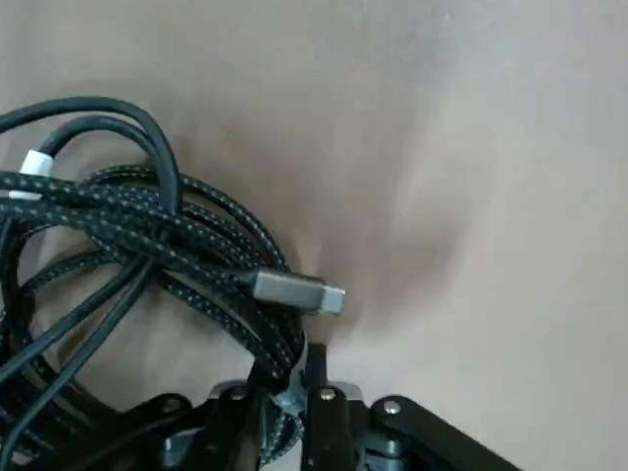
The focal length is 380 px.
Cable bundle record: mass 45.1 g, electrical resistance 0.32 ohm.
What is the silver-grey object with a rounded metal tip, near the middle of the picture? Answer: A USB-C style plug
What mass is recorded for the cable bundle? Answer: The recorded mass is 45.1 g.
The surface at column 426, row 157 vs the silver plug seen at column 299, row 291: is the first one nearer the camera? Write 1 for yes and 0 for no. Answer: 0
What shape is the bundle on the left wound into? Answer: Round loops
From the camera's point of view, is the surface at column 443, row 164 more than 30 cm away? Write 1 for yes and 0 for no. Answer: 0
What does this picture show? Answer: A gripper holds a coiled bundle of dark cables, some of them speckled, above a plain beige surface.
